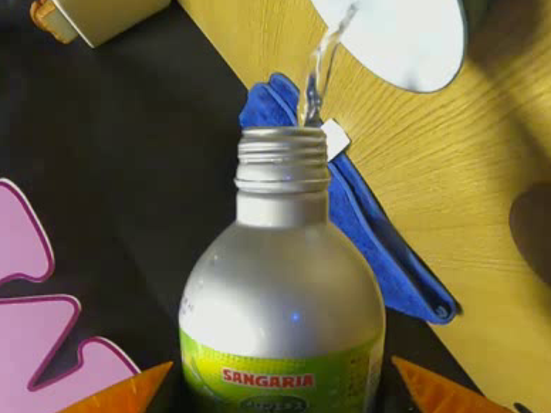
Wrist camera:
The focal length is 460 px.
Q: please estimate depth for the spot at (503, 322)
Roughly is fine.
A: ~0.34 m.
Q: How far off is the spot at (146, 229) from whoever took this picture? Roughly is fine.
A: ~0.51 m.
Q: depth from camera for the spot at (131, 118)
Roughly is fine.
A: ~0.53 m.
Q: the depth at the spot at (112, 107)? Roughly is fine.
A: ~0.53 m.
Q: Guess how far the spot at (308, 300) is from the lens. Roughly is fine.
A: ~0.11 m.
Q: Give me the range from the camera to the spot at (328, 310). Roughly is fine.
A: ~0.11 m.
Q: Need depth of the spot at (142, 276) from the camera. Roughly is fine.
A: ~0.49 m.
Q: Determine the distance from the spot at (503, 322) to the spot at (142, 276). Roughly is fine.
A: ~0.37 m.
